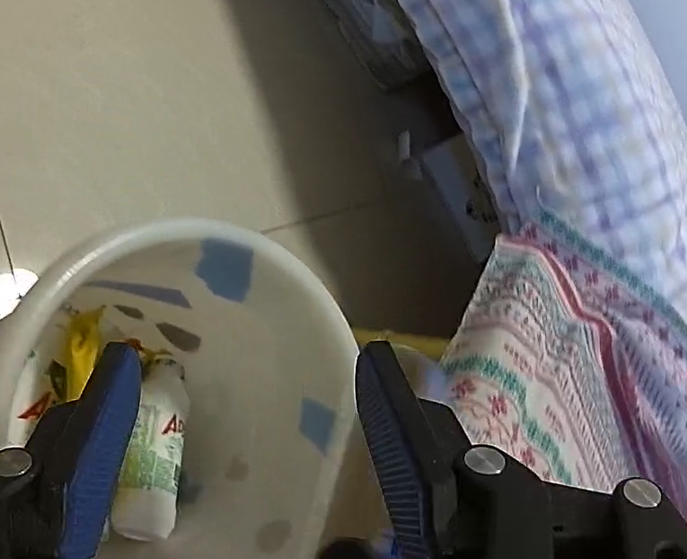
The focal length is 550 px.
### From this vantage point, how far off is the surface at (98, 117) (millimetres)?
~560 mm

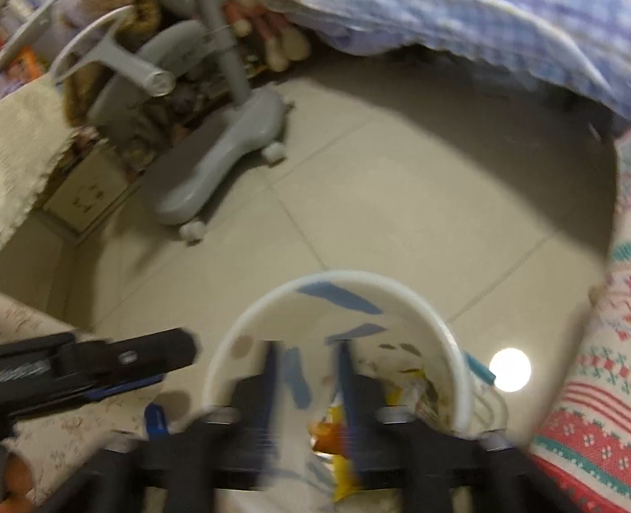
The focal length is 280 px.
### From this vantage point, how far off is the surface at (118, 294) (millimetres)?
~911 mm

